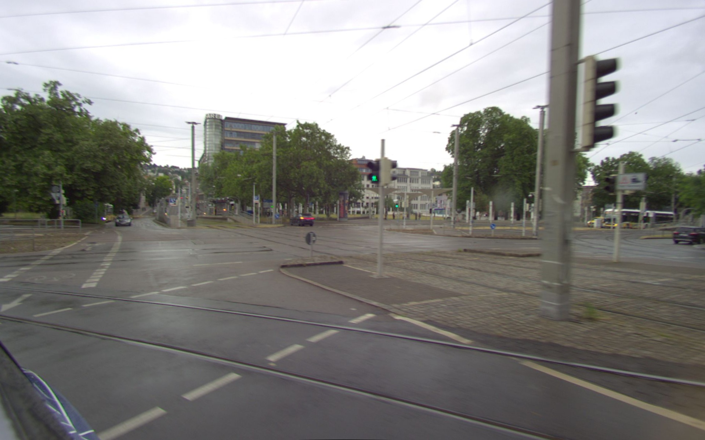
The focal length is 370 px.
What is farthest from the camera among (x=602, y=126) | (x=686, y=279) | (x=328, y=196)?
(x=328, y=196)

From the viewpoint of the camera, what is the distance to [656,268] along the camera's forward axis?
10.2 meters

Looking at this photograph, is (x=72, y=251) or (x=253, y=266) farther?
(x=72, y=251)

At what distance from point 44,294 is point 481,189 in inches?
3043

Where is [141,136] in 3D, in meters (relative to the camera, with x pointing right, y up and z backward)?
(-31.53, 12.32, -56.09)

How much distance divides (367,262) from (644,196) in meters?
87.6

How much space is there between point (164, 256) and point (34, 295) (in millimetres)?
7283

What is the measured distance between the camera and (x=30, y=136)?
125 ft

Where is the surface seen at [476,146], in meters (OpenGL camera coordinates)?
(26.47, 14.34, -75.04)

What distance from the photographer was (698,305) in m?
5.79

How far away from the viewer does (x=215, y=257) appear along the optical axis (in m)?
14.2

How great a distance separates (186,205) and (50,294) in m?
38.1

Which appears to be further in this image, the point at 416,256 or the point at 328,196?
the point at 328,196

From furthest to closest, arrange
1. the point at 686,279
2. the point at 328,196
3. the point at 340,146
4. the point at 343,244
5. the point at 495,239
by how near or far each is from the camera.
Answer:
the point at 328,196
the point at 340,146
the point at 495,239
the point at 343,244
the point at 686,279

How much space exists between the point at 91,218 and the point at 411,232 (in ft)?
140

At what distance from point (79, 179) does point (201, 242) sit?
84.3 ft

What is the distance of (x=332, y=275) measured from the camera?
901cm

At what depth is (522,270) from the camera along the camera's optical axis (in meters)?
9.72

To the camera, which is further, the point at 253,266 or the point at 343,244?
the point at 343,244

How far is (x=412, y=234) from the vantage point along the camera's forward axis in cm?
3252

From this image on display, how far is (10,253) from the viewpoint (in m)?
14.6

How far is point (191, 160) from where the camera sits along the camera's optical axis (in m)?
40.8

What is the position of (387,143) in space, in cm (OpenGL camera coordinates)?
(95, 171, -854)
